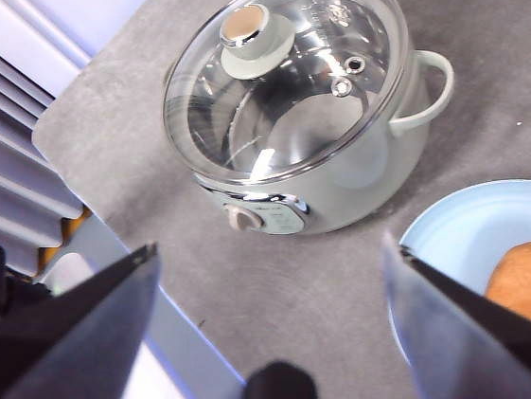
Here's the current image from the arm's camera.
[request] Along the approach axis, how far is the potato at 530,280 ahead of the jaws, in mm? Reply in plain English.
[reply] Along the gripper's pointing direction, the potato at 530,280 lies ahead of the fingertips by 135mm.
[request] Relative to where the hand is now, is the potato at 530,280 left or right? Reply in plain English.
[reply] In the photo, the potato at 530,280 is found to the right of the gripper.
